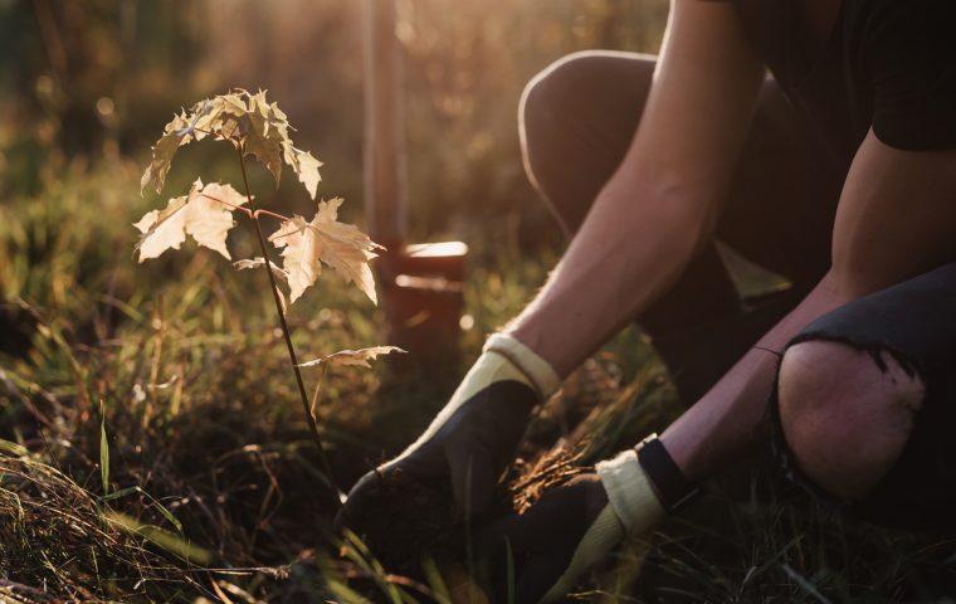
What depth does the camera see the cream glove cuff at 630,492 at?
Estimated at 45.5 in.
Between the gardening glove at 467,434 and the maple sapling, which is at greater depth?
The gardening glove sits farther back.
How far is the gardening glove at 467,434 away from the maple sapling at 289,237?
Looks like 11.2 in.
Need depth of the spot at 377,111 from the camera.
Around 71.2 in.
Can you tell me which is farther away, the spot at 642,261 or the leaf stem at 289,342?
The spot at 642,261 sits farther back.
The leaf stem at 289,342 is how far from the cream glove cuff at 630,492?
I get 13.1 in.
